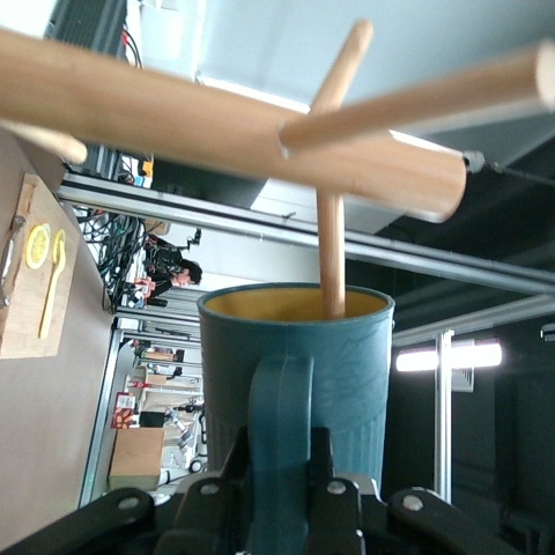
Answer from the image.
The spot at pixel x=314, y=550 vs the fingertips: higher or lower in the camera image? Lower
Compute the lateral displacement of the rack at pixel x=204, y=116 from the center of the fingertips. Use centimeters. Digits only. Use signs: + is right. -2.0
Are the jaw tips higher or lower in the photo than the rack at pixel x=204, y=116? Lower
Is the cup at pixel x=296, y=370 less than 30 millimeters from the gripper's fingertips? No
